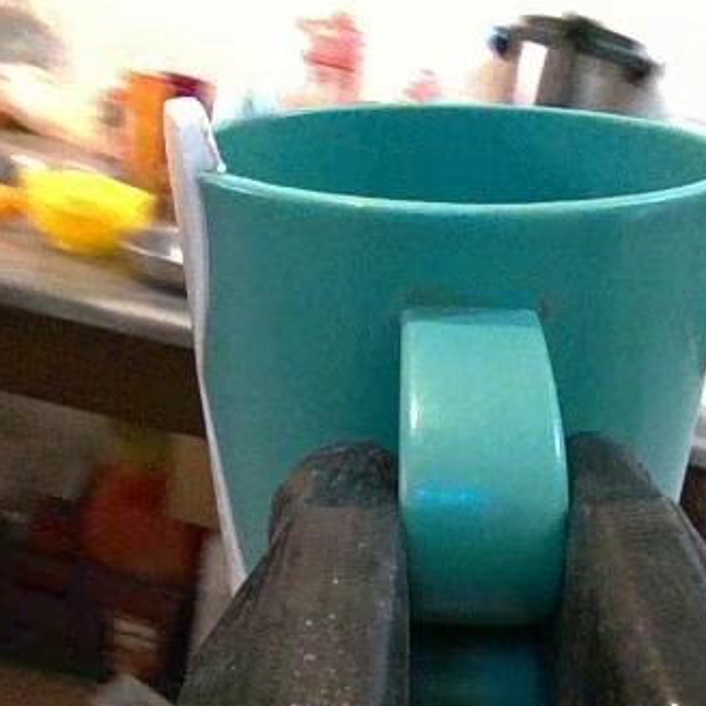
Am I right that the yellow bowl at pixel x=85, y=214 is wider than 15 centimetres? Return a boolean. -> False
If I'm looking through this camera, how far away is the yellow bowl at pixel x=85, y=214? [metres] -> 0.736 metres.
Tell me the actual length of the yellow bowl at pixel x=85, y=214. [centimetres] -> I make the yellow bowl at pixel x=85, y=214 about 10.3 centimetres.
